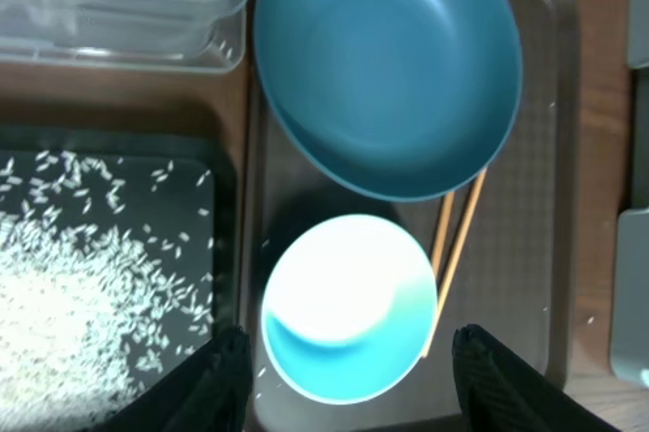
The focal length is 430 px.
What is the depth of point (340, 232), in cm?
30.0
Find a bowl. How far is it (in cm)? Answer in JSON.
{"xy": [350, 290], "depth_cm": 31.8}
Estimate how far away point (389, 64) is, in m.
0.33
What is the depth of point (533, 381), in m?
0.07
